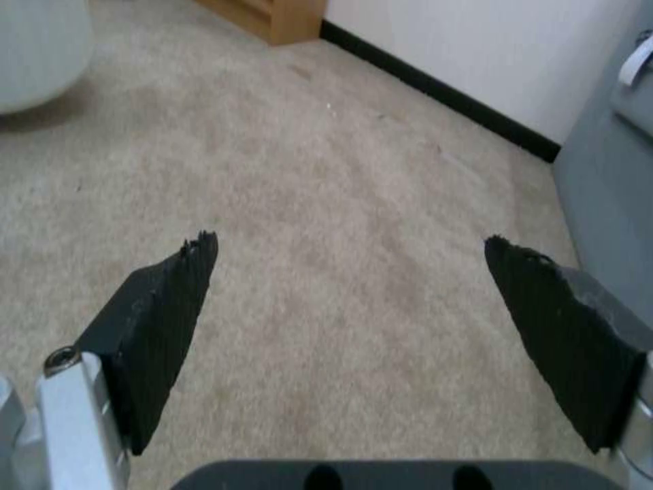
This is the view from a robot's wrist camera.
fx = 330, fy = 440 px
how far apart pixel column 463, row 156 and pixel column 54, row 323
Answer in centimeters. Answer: About 79.9 centimeters.
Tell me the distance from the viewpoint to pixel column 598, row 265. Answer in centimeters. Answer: Close to 54.6 centimeters.
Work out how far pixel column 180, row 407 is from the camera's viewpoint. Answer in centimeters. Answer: It's 23.6 centimeters away.
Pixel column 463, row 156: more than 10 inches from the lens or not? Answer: yes
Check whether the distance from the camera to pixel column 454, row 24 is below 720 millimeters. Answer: no
